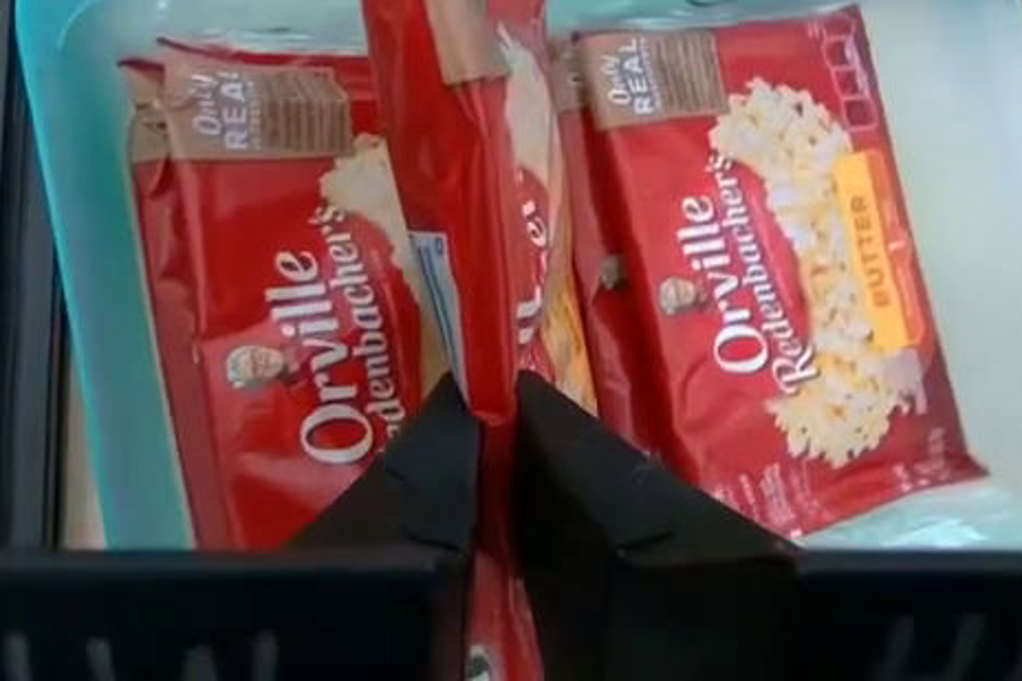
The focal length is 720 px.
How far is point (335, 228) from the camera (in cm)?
17.0
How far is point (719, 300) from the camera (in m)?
0.202
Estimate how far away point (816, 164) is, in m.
0.213
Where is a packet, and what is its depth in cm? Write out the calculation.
Location: (736, 106)
Edges: (708, 29), (840, 521)
Size in the image = √((840 - 708)² + (521 - 29)²) = 509 px
Physical size ≈ 14.9 cm
Depth = focal length × physical size / size in the image = 720 × 14.9 / 509 = 21.1 cm
